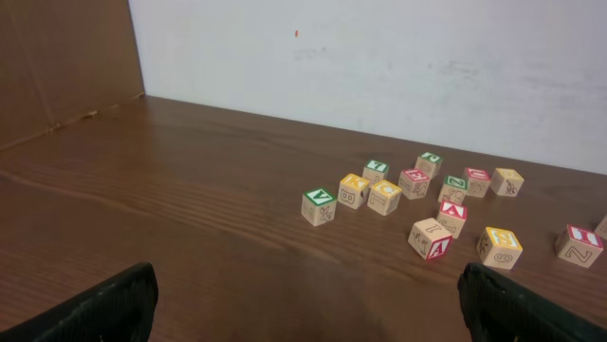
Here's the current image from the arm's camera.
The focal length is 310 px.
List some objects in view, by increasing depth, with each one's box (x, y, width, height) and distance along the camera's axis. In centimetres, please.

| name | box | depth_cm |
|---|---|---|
| wooden alphabet block | [476, 227, 47, 43] | 31.7 |
| wooden alphabet block | [408, 218, 44, 42] | 32.0 |
| wooden alphabet block | [555, 225, 48, 43] | 33.6 |
| wooden alphabet block | [302, 188, 35, 38] | 35.3 |
| wooden alphabet block | [436, 200, 31, 38] | 35.3 |
| wooden alphabet block | [368, 180, 34, 36] | 38.0 |
| wooden alphabet block | [338, 174, 32, 35] | 38.8 |
| wooden alphabet block | [438, 176, 30, 29] | 40.9 |
| wooden alphabet block | [398, 169, 33, 31] | 41.3 |
| wooden alphabet block | [362, 160, 27, 26] | 42.9 |
| wooden alphabet block | [463, 168, 28, 30] | 43.2 |
| wooden alphabet block | [490, 168, 34, 29] | 44.3 |
| wooden alphabet block | [414, 152, 29, 27] | 46.6 |

